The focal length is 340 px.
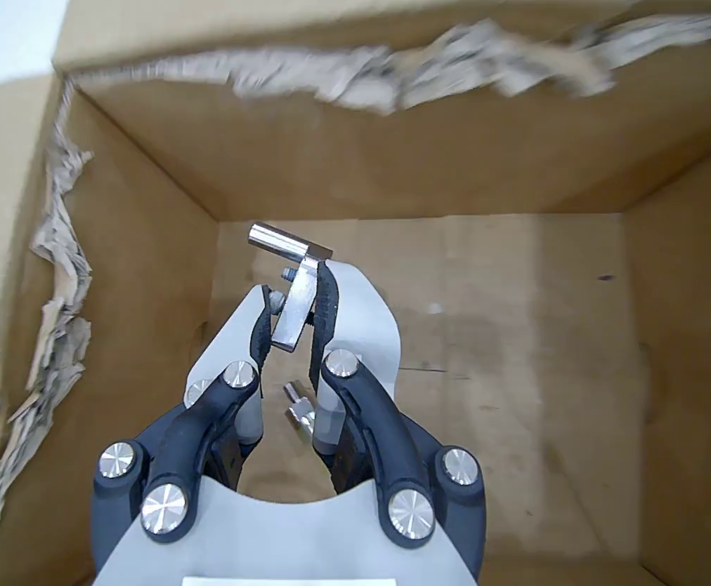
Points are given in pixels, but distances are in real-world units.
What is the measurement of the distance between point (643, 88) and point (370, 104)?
109 mm

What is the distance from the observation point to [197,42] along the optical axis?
0.109m

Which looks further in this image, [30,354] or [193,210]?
[193,210]

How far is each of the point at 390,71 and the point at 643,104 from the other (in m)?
0.109

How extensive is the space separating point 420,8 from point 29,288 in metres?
0.172

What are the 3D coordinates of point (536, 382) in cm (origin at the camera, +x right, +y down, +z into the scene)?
(11.5, 5.8, 23.1)

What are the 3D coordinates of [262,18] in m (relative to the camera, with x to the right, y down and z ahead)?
(-0.032, -0.095, 0.106)

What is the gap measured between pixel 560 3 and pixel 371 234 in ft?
0.547

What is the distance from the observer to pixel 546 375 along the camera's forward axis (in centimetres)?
23.2

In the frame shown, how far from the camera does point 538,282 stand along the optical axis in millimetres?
242

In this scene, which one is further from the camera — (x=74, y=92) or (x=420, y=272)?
(x=420, y=272)

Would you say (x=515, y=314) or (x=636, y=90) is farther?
(x=515, y=314)

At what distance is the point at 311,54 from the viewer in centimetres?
11.7

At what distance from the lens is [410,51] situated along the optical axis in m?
0.119

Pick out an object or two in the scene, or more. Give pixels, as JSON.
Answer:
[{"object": "box", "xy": [504, 152]}, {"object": "small metal bracket", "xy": [293, 304]}]

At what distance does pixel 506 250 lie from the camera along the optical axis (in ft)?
0.806

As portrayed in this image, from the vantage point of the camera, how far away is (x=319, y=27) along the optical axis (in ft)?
0.353

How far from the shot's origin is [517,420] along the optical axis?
0.747 feet
